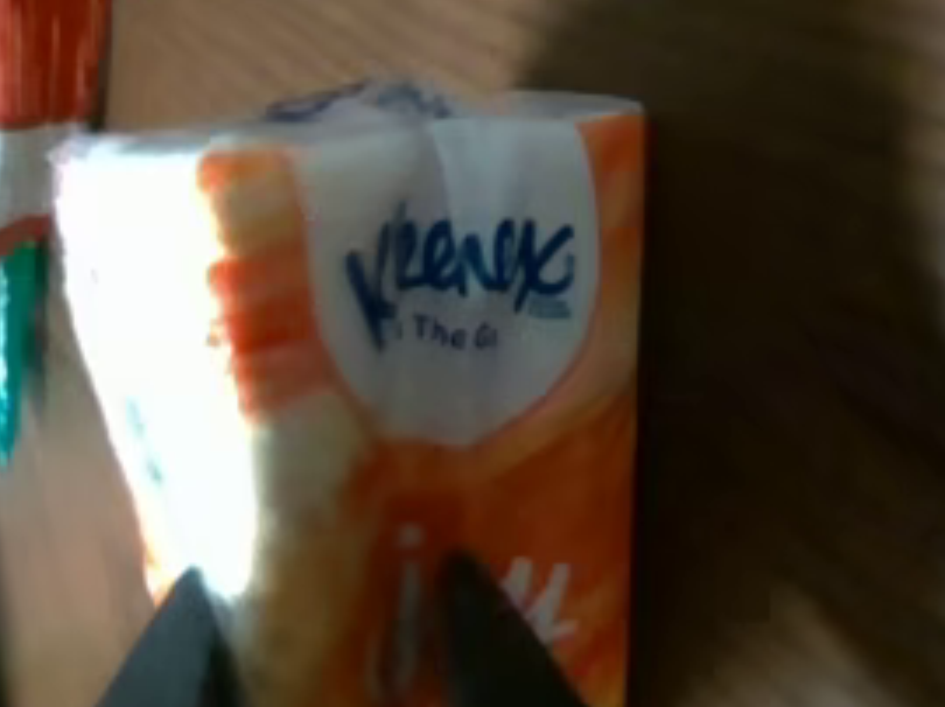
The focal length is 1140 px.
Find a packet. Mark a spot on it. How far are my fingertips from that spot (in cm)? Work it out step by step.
Where the fingertips would meet: at (309, 653), depth ≈ 9.5 cm
Packet: at (358, 260), depth ≈ 7.7 cm
Forward = object depth - fingertip depth = 7.7 - 9.5 = -1.8 cm
Right of the fingertips ≈ 0.3 cm
Down from the fingertips ≈ -3.3 cm
Distance = sqrt(forward^2 + right^2 + down^2) = sqrt((-1.8)^2 + 0.3^2 + (-3.3)^2) = 3.8 cm
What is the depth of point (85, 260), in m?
0.09
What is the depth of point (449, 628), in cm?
7.4
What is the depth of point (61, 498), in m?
0.30
